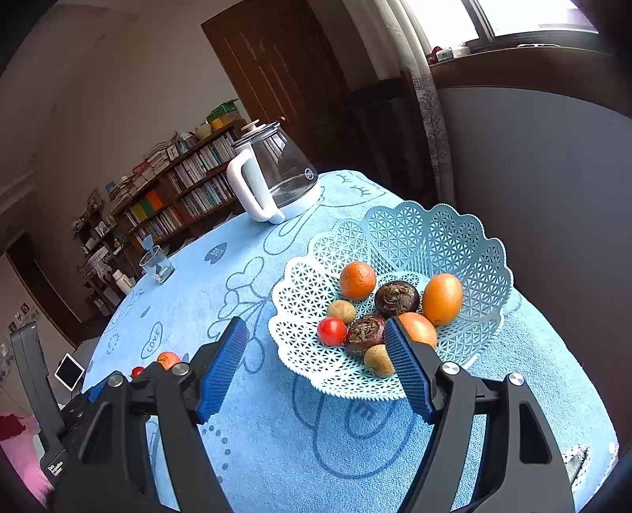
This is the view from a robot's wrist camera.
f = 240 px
For this image, determine the depth of the point at (291, 410). Answer in cm. No need to be exact.
18 cm.
Give me the depth of the point at (330, 381). Answer in cm. No need to be exact.
16 cm.
What's the distance to the point at (421, 195) from the camera position (cm)? No need to be exact.
109 cm.
please estimate depth for the point at (284, 202)
Answer in cm. No need to be exact.
46 cm.
For this image, determine the depth of the point at (245, 298). Answer in cm. No need to be exact.
33 cm.
Can you tell how far the point at (234, 170) is from the camera (cm)? No need to be exact.
38 cm.
